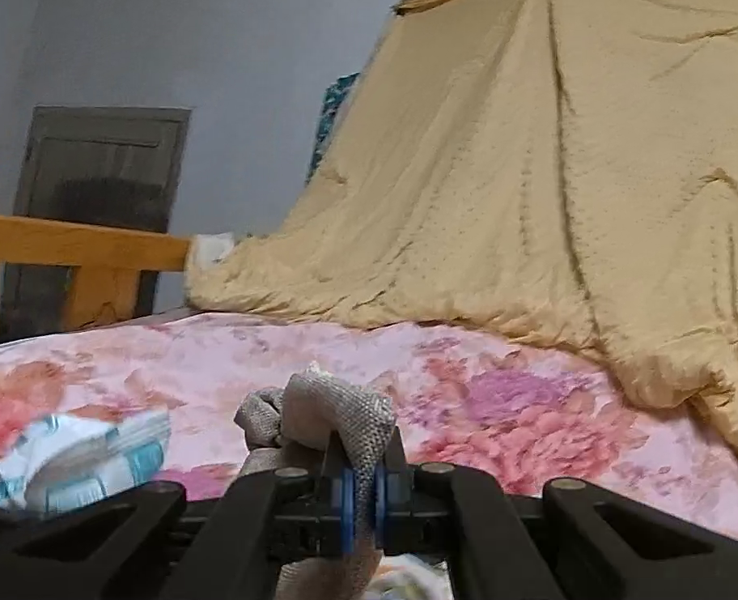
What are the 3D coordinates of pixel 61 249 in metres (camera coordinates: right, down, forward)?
(-0.398, -0.065, 0.706)

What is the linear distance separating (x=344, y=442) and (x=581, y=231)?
0.96 metres

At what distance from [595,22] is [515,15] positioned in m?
0.18

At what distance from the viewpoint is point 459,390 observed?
0.79 m

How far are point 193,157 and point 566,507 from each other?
181.5 centimetres

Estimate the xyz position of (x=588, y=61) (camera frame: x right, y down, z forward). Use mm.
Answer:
(470, -509, 1151)

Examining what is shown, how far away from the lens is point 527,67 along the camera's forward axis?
1.18m

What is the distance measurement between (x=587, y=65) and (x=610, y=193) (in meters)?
0.32

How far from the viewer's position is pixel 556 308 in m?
0.89

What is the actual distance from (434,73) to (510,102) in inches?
10.31

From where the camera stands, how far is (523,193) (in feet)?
3.53

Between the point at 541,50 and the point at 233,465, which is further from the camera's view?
the point at 541,50

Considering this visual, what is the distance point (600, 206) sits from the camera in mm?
1018

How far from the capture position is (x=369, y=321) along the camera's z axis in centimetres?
94.9

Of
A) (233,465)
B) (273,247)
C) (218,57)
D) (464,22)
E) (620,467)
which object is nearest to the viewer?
(233,465)

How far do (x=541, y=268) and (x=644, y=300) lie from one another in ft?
0.60

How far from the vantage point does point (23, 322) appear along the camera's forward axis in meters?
2.12

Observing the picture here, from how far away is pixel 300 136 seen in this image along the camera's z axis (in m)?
1.59

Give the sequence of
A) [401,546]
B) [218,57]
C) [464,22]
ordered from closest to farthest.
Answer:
[401,546] → [464,22] → [218,57]

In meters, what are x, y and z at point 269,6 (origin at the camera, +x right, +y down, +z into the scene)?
(-0.297, -0.885, 1.641)

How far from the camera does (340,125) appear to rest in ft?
4.56

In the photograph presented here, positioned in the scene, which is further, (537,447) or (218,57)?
(218,57)

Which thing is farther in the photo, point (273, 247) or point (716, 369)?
point (273, 247)
